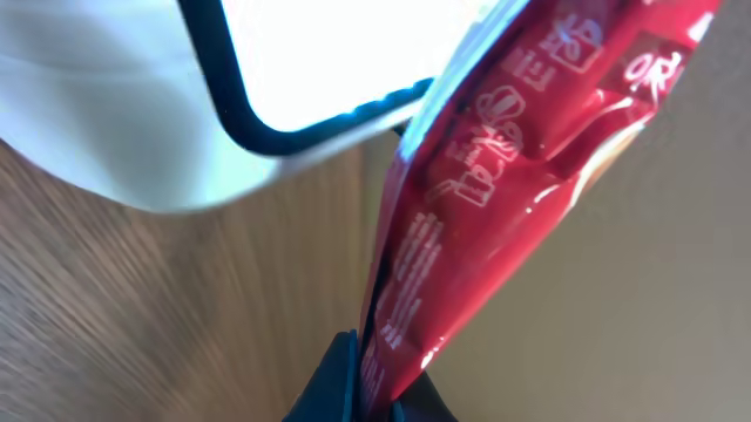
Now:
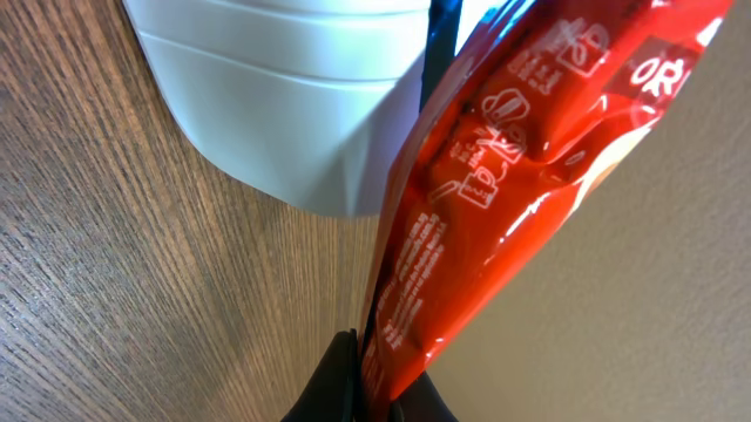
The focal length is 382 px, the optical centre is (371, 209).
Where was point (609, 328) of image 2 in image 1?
[531, 282]
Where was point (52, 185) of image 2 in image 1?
out of view
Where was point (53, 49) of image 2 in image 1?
out of view
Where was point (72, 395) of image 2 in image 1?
out of view
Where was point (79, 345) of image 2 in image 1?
out of view
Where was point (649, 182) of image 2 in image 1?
hidden
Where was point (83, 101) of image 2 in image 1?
out of view
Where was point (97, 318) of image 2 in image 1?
out of view
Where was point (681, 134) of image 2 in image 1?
hidden
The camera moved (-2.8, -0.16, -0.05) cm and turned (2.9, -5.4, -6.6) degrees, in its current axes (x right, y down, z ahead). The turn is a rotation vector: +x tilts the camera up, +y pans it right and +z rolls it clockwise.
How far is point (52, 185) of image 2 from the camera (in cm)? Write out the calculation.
Same point in image 1: out of view, so can't triangulate
Depth ≈ 8.6 cm
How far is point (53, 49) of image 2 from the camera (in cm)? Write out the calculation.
Same point in image 1: out of view, so can't triangulate
Depth ≈ 7.5 cm
